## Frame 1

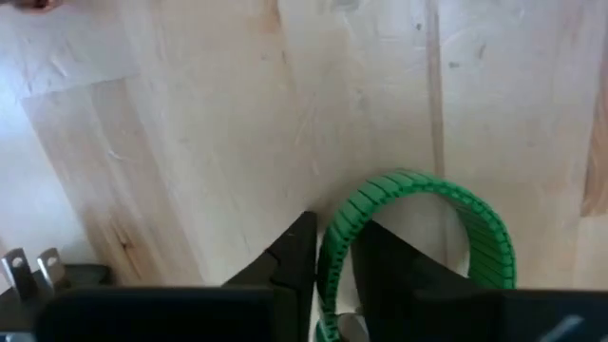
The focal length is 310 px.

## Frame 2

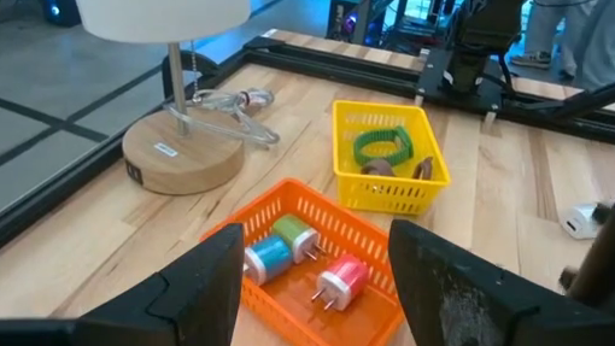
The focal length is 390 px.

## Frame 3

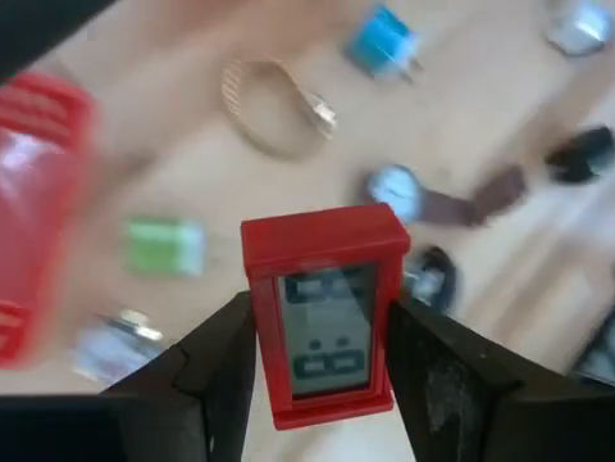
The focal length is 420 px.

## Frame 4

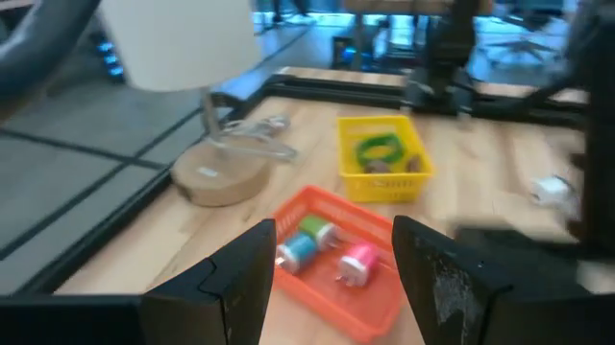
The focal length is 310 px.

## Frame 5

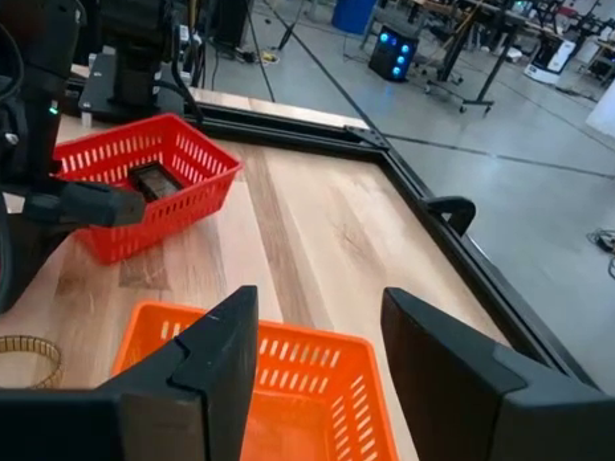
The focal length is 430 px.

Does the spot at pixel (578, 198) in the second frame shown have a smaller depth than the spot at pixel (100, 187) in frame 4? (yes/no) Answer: Yes
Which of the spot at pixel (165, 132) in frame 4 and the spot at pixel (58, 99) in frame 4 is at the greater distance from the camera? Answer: The spot at pixel (58, 99) in frame 4
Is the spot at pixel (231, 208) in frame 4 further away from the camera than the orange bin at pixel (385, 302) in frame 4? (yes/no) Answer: Yes
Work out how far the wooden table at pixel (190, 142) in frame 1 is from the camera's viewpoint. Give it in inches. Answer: 3.9 in
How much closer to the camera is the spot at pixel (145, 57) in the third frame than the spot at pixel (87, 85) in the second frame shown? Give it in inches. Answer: 87.4 in
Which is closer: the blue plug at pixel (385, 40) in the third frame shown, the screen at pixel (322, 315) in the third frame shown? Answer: The screen
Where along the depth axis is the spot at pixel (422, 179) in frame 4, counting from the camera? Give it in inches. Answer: 15.0 in
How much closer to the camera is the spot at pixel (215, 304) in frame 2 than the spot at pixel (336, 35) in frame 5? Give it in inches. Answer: 221.7 in
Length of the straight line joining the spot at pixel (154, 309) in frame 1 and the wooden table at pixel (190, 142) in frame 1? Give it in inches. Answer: 2.9 in
